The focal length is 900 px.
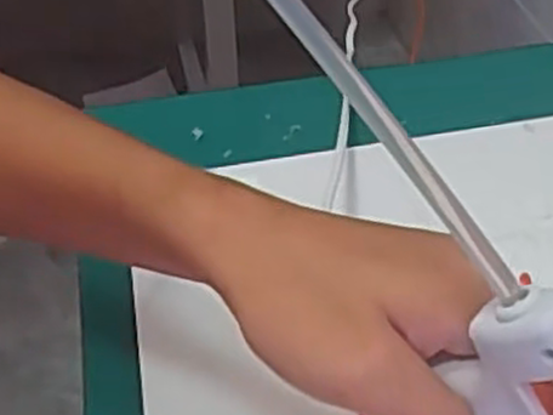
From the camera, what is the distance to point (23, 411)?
1.34 meters

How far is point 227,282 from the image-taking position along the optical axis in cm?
30.1

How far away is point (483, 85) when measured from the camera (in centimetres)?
62.1

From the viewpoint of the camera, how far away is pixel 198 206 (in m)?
0.31

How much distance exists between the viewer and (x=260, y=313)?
11.51 inches

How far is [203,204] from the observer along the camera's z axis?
0.31 m

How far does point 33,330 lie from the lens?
1.43 metres

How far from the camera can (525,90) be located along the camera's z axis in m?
0.61

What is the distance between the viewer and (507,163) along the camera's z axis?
1.787ft
